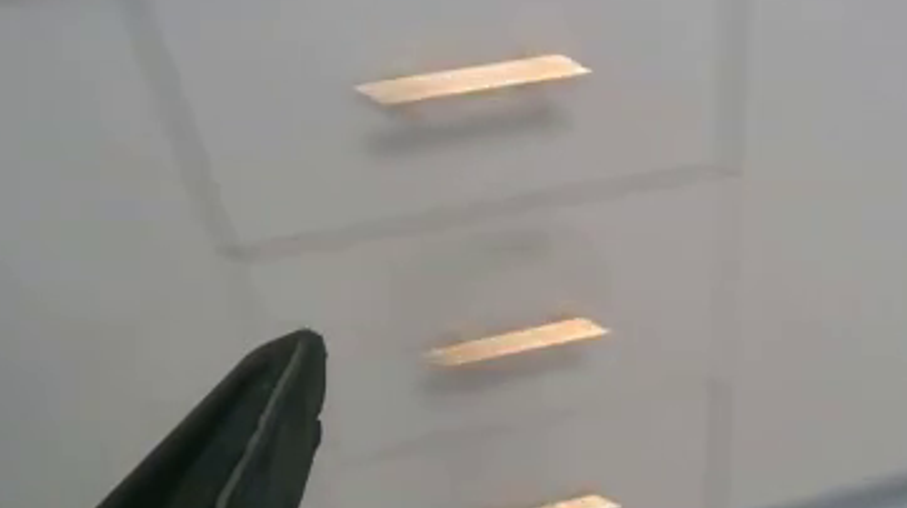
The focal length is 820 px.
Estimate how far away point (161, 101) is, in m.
0.53
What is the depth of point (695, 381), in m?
0.82
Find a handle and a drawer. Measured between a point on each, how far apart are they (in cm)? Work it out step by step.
Handle: pixel (549, 68), depth ≈ 58.0 cm
Drawer: pixel (306, 11), depth ≈ 52.1 cm
Offset across the image ≈ 15.5 cm
Depth offset = 58.0 - 52.1 = 5.9 cm
Total distance = sqrt(offset across the image^2 + depth offset^2) = sqrt(15.5^2 + 5.9^2) = 16.6 cm
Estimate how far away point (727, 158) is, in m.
0.67
